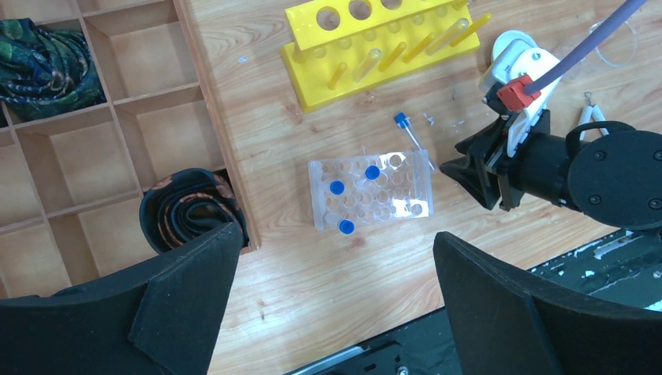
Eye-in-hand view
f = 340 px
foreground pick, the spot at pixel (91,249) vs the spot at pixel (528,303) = The spot at pixel (528,303)
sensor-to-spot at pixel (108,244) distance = 352mm
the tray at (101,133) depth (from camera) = 349mm
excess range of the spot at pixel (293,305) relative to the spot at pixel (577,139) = 118mm
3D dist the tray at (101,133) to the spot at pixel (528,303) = 407mm
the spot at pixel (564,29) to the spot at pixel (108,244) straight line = 618mm
